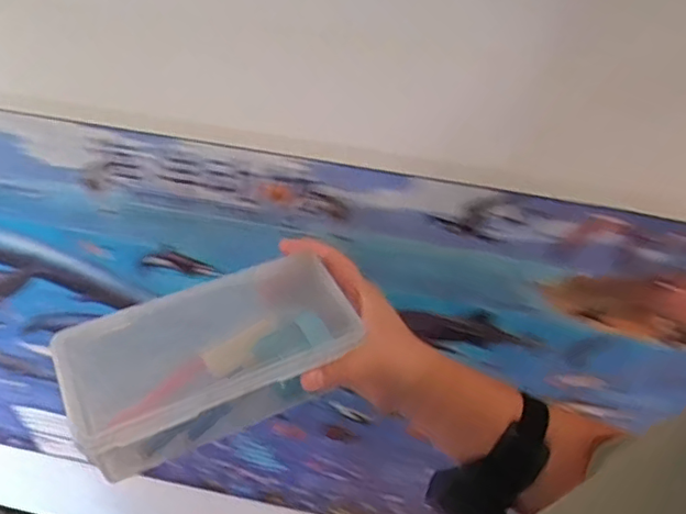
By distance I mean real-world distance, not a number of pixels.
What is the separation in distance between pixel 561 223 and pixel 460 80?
0.589 feet

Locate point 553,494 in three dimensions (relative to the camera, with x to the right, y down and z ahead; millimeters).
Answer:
(153, 173, 452)

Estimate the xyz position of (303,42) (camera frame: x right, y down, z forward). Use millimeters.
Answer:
(-31, -169, 489)

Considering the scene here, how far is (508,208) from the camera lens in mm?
535

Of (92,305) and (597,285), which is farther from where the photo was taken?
(92,305)

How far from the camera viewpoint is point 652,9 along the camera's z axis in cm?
26.2

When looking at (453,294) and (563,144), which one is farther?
(453,294)

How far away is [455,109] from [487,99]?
41mm

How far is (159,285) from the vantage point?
70.2 centimetres

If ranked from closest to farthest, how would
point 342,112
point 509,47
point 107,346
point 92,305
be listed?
point 509,47
point 107,346
point 342,112
point 92,305

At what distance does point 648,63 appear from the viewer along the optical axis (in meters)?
0.327

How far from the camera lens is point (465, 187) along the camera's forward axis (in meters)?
0.530

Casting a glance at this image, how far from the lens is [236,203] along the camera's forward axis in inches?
23.30

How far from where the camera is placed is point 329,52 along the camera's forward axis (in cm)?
48.8

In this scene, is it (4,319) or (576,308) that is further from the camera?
(4,319)

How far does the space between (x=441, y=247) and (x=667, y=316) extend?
0.223 metres

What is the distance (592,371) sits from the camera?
65.7 cm

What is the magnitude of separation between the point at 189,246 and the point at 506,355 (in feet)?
1.165

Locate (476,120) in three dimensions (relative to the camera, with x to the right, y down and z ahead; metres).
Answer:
(0.097, -0.099, 0.452)

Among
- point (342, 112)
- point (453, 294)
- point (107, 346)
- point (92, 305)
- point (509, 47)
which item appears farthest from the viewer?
point (92, 305)

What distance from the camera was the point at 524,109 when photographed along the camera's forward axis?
41.0 cm

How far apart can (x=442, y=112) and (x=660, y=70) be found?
0.535 feet

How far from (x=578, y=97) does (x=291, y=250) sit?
22.1cm
